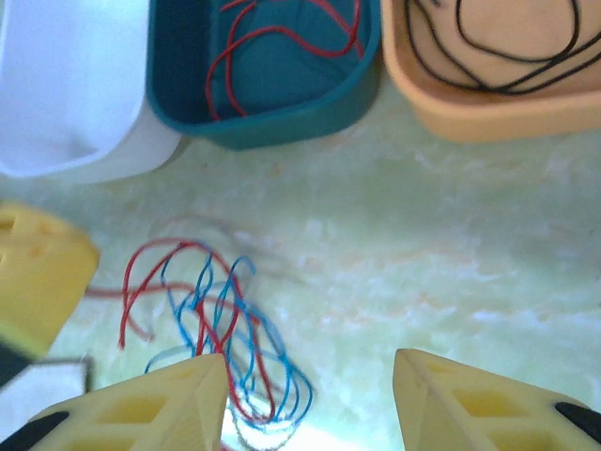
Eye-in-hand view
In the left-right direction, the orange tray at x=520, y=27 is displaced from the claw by 14 centimeters to the right.
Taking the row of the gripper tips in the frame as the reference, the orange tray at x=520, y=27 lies above it.
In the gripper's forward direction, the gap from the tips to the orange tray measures 20 centimeters.
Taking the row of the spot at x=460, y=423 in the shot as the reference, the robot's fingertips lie above it.
